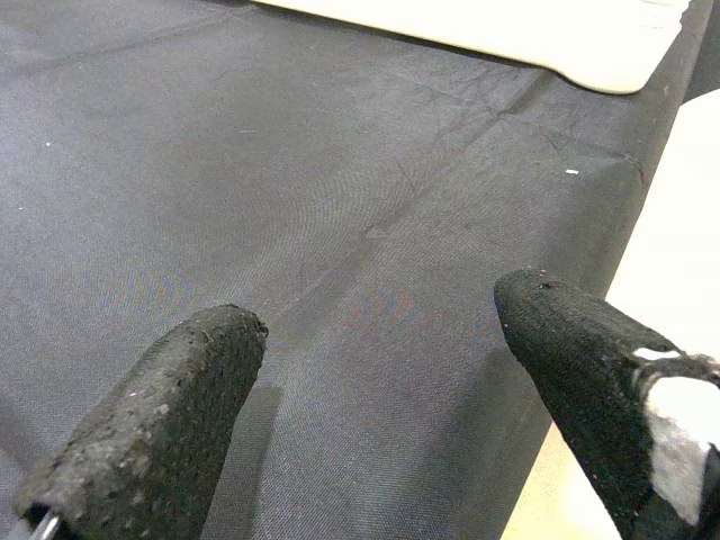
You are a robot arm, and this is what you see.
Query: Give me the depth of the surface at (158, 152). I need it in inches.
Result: roughly 8.0 in
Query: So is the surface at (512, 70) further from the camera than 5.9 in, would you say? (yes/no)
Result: yes
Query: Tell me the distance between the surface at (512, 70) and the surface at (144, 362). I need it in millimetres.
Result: roughly 278 mm
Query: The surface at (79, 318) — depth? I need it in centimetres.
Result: roughly 14.3 cm
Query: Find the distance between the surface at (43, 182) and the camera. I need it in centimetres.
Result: roughly 18.4 cm
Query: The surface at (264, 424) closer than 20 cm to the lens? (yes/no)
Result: yes
